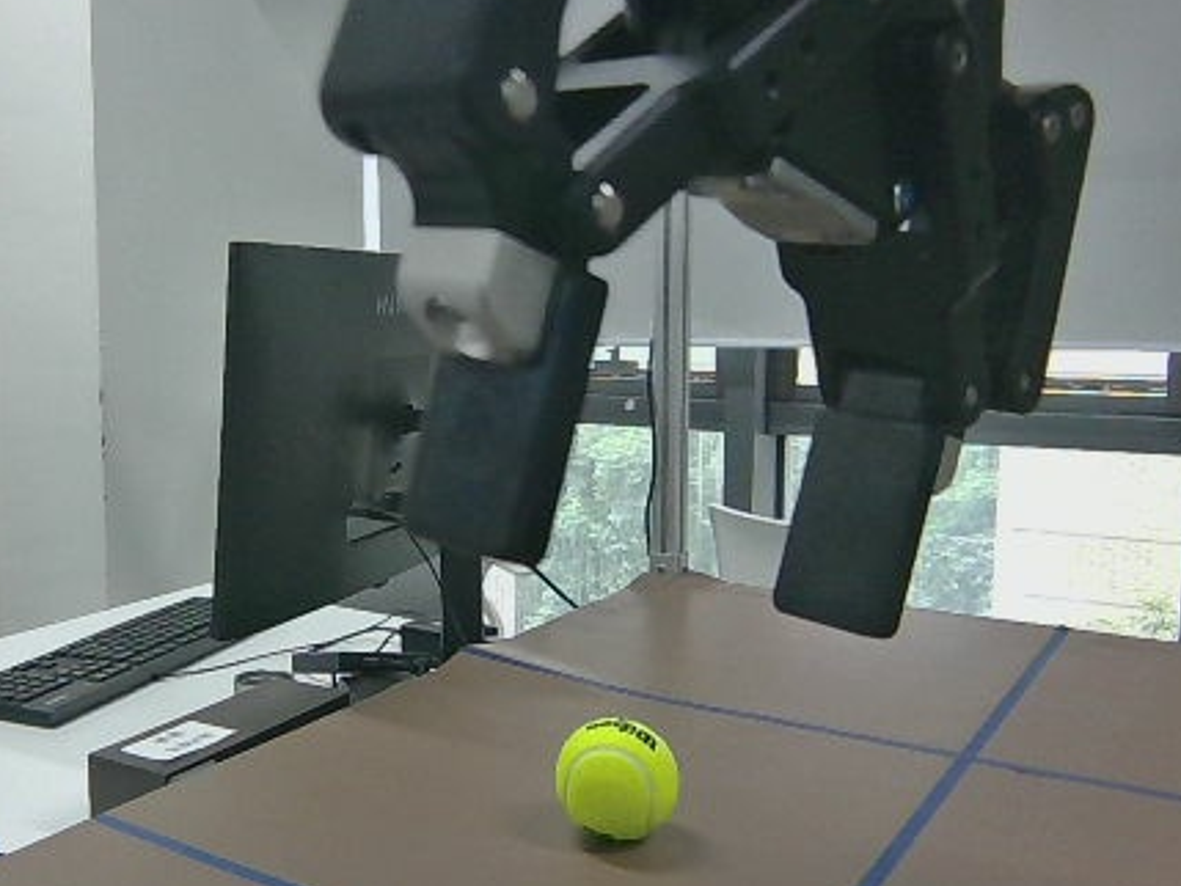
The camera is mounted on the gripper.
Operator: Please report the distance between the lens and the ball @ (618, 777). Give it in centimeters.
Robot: 69.7 cm
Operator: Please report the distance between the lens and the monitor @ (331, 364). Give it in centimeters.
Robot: 110.8 cm
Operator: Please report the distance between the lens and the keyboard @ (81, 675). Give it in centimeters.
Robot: 130.0 cm
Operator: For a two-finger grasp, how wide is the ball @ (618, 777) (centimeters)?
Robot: 6.7 cm
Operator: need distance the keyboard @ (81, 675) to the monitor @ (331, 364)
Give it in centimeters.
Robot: 44.8 cm
